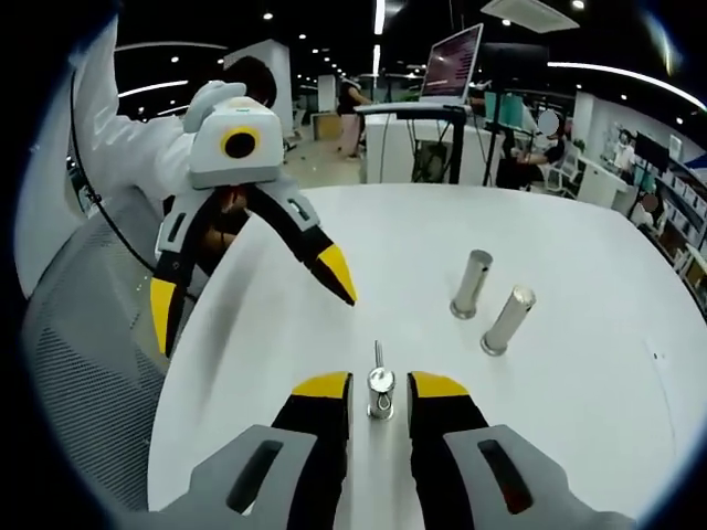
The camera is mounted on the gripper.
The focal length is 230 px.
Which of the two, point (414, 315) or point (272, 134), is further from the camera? The farther one is point (414, 315).
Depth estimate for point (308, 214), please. Estimated at 18.7 cm.
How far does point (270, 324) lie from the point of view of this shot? Estimated at 20.3 cm.
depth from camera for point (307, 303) Looks like 22.4 cm.
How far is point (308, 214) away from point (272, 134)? About 7.4 cm.
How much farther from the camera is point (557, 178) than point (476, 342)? My estimate is 136.4 cm.
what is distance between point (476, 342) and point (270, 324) roughly 18.7 cm
